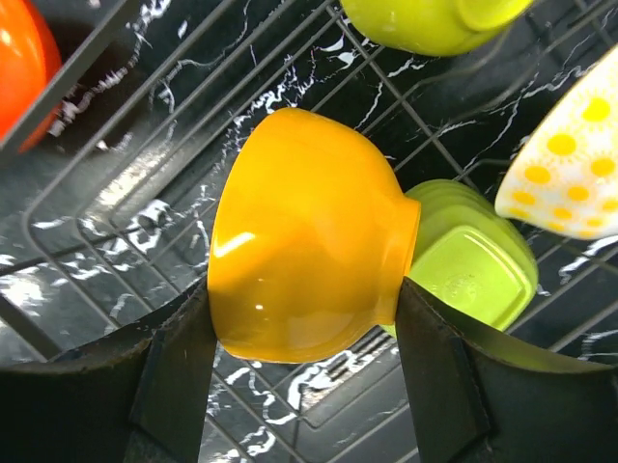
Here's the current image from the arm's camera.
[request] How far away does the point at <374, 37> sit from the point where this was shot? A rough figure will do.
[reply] The distance between the lens and the point at <374, 37> is 0.19 metres.
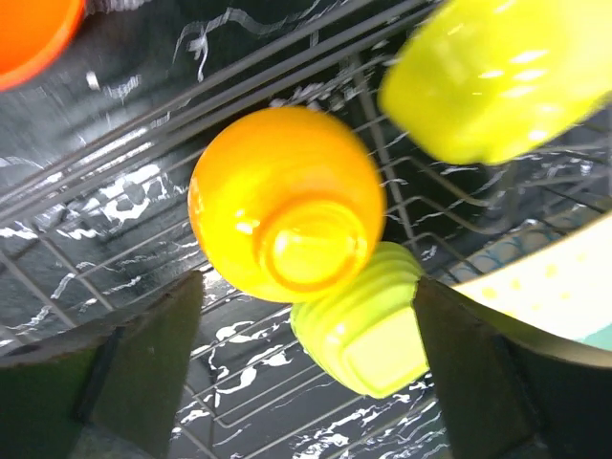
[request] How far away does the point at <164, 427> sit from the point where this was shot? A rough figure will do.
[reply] The distance between the lens and the point at <164, 427> is 0.11 metres.
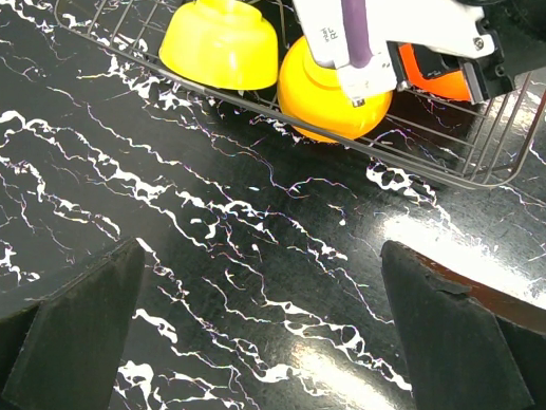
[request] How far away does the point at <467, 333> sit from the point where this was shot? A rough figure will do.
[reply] The distance between the lens and the point at <467, 333> is 0.09 metres.
